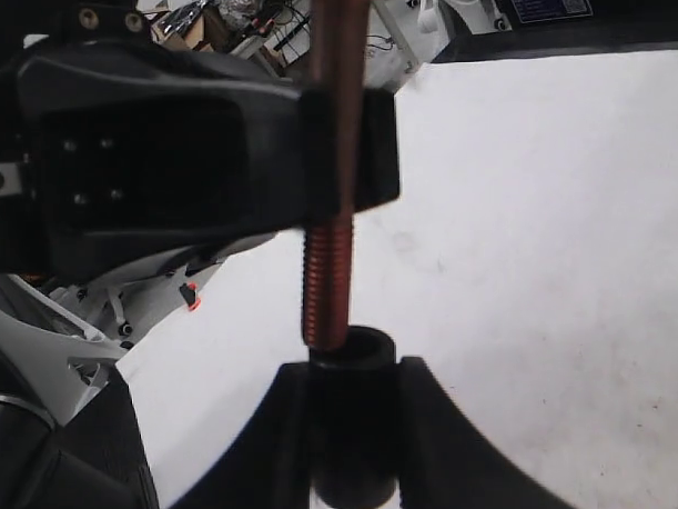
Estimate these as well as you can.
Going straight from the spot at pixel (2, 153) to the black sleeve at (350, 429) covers 4 inches.
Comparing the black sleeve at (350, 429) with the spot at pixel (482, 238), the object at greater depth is the spot at pixel (482, 238).
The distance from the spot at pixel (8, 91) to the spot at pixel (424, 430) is 5 inches.
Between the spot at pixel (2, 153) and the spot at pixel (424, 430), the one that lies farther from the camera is the spot at pixel (2, 153).
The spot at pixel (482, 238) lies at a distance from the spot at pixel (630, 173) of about 5 inches.
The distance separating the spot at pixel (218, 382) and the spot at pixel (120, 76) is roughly 18 inches.
